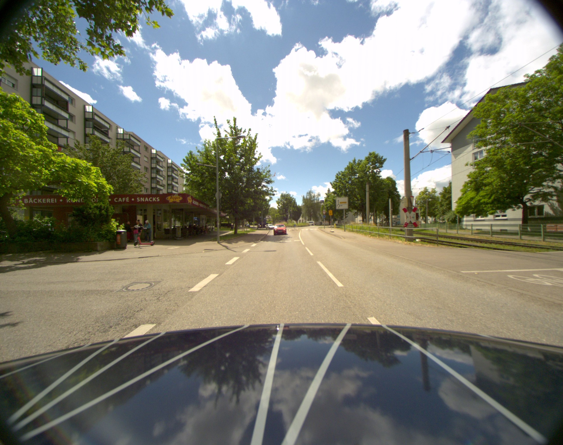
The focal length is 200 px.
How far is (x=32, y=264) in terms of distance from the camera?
8459 millimetres

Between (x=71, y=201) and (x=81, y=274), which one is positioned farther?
(x=71, y=201)

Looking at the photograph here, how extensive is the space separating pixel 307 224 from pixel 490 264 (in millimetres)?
55186

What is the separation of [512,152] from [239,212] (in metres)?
24.6

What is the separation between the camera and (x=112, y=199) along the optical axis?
47.6ft

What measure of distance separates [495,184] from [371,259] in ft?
53.8

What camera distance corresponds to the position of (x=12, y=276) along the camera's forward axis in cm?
661

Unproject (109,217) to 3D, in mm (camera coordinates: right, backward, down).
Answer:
(-10010, -11432, -440)

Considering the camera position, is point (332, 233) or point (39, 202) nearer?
point (39, 202)

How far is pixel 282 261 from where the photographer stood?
847 centimetres

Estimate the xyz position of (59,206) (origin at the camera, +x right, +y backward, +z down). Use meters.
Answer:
(-15.88, -14.06, -1.32)

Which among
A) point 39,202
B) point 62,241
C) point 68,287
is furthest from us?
point 39,202

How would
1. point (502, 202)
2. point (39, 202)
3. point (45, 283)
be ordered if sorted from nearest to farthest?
1. point (45, 283)
2. point (39, 202)
3. point (502, 202)

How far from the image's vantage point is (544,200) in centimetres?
1906

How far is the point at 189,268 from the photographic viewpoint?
7556 millimetres

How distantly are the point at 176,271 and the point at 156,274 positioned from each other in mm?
631

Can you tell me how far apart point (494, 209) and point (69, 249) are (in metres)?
31.7

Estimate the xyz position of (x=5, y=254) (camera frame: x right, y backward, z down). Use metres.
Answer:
(-13.84, -9.87, 1.49)

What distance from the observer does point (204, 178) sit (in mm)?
20405

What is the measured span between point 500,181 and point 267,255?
20198 mm

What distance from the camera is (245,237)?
20577 mm

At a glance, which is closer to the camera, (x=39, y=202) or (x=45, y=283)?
(x=45, y=283)

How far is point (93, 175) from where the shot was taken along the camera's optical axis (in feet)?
38.2
